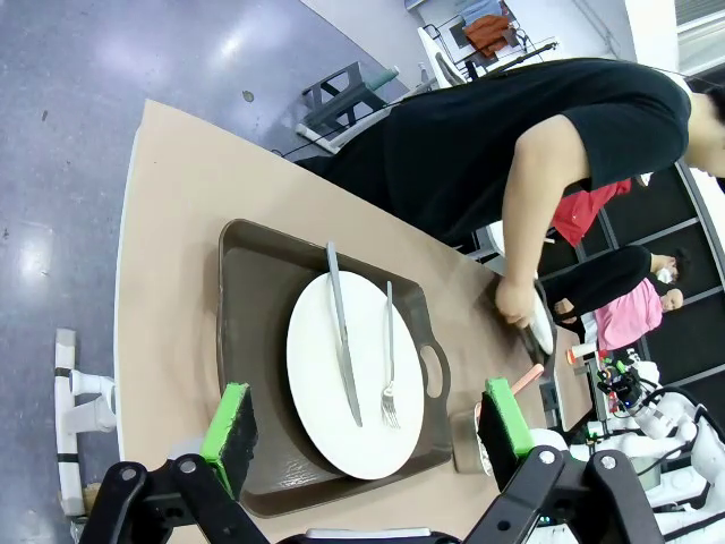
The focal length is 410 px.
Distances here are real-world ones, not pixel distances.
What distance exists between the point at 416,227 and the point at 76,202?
41.52 inches

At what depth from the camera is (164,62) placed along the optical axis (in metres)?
1.516

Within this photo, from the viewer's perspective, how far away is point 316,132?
7.401 ft

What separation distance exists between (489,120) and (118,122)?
51.35 inches

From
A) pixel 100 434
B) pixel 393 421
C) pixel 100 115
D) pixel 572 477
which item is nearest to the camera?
pixel 572 477

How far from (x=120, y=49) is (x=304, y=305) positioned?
164.4 centimetres

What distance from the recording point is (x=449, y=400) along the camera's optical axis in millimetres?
674

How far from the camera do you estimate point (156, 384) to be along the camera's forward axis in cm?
30.2

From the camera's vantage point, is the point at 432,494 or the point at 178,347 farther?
the point at 432,494

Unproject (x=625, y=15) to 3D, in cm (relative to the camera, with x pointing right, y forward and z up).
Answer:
(317.4, 345.3, 315.5)

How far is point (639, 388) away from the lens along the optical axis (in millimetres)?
1049

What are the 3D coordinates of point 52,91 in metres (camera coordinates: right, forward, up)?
(-1.100, 1.055, 0.666)

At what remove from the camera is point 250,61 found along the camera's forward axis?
2.019 meters

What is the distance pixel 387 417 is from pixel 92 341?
0.957m

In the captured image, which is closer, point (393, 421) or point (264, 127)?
point (393, 421)

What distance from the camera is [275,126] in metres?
2.002

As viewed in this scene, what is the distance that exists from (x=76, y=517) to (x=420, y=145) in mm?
1254

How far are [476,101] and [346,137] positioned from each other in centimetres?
164.4

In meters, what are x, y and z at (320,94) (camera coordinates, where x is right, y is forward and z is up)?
(-0.250, 2.301, 1.104)

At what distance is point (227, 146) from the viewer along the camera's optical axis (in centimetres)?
45.3

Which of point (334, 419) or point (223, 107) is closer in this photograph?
point (334, 419)

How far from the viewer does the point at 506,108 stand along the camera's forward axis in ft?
2.237

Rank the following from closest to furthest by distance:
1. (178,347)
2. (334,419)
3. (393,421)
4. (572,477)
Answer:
(572,477)
(178,347)
(334,419)
(393,421)
